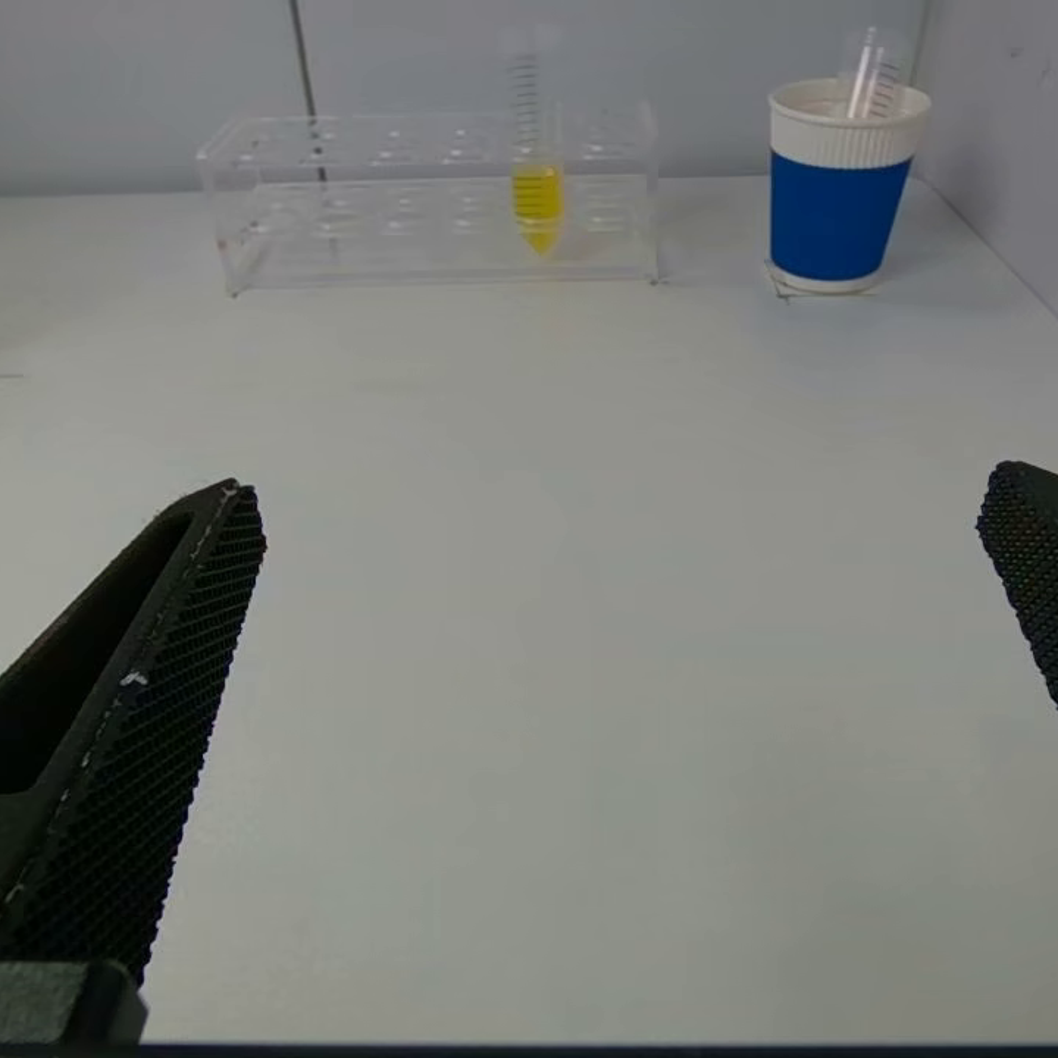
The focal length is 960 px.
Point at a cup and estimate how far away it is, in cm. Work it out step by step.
Position in the image: (838, 156)
Edge pixels: (849, 118), (849, 291)
Size in the image = 291 − 118 = 173 px
True size ≈ 8.7 cm
Distance from the camera = focal length × true size ÷ size in the image = 960 × 8.7 ÷ 173 = 48.3 cm
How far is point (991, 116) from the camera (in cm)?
53.8
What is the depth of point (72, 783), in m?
0.08
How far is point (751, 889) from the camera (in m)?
0.23
